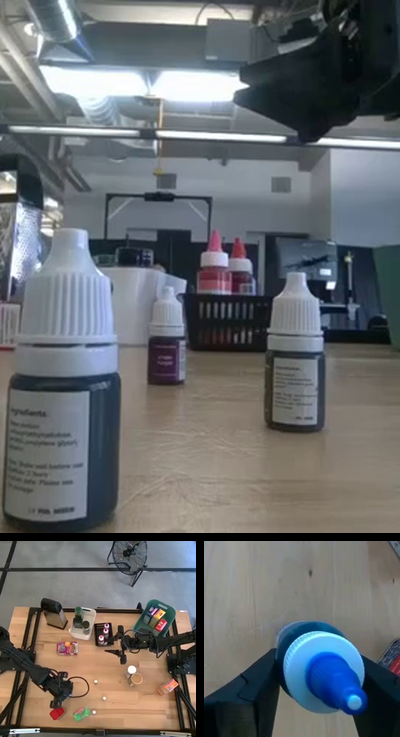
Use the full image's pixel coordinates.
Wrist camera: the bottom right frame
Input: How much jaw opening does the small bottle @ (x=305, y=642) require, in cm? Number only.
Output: 3.3
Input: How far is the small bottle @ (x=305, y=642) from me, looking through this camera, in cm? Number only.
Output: 7.0
